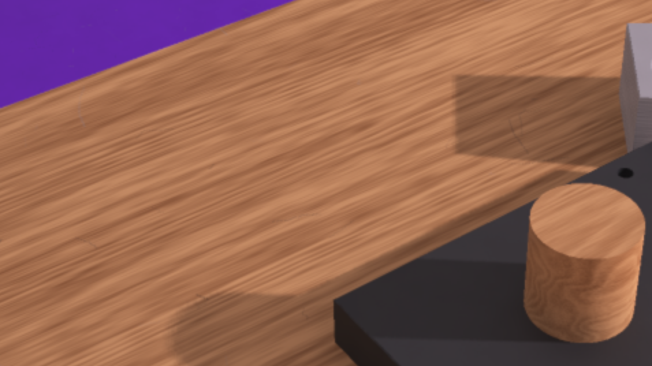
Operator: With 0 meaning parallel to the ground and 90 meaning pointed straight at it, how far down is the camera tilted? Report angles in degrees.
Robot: 40 degrees.
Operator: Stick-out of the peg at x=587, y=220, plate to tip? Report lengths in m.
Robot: 0.040 m.
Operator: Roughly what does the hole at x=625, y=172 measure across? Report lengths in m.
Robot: 0.007 m.
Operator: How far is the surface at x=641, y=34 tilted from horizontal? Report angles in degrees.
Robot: 0 degrees.
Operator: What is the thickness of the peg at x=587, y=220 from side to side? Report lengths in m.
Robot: 0.039 m.
